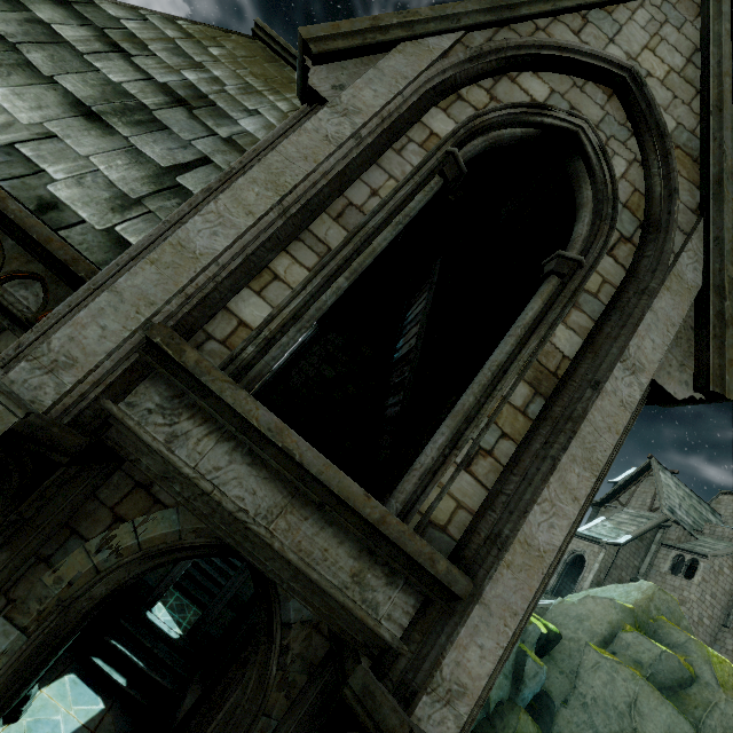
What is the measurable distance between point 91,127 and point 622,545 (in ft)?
125

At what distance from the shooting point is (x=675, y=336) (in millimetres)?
3771

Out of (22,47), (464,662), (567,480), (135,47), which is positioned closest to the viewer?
(464,662)

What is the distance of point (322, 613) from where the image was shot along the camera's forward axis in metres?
2.96

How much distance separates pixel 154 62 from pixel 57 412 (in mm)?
6268

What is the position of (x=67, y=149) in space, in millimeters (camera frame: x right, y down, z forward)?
(-3521, -2551, 4309)

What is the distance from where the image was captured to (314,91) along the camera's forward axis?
3.57 m

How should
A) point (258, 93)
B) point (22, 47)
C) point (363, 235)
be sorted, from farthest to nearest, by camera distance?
point (258, 93)
point (22, 47)
point (363, 235)

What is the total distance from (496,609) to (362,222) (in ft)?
11.4

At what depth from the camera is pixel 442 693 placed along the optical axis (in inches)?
103

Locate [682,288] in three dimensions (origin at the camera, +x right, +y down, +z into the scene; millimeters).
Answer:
(3279, -815, 3809)

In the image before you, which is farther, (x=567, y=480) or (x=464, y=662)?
(x=567, y=480)

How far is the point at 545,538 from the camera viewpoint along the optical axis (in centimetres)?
300

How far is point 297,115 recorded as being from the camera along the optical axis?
12.2 feet

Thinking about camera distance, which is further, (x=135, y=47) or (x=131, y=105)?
(x=135, y=47)

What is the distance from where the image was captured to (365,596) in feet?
9.34

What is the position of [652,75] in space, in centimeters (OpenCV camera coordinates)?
(348, -355, 447)

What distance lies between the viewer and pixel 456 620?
2.78 m

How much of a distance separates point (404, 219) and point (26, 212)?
370 centimetres

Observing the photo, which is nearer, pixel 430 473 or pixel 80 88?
pixel 430 473

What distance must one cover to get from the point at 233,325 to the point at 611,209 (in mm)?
4311

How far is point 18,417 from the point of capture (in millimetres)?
2363

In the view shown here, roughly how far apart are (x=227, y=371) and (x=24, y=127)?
161 inches
